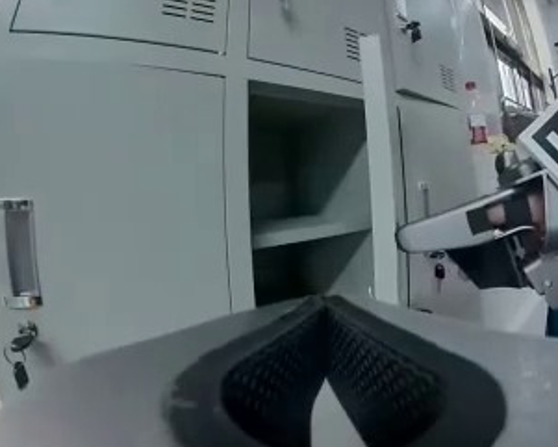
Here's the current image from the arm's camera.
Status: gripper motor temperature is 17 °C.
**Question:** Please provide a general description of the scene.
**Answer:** The photo shows a bank of pale grey metal lockers, one of which stands open to reveal an empty-looking interior divided by a shelf. Dark, textured gripper fingers occupy the foreground, and another mechanical device extends in from the right. A bottle and a window are visible in the background.

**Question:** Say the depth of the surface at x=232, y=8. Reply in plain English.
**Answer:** Approximately 30.9 centimeters.

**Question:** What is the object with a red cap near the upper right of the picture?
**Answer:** A bottle

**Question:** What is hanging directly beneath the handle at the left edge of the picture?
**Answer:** A key in a lock

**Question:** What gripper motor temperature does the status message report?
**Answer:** 17 °C

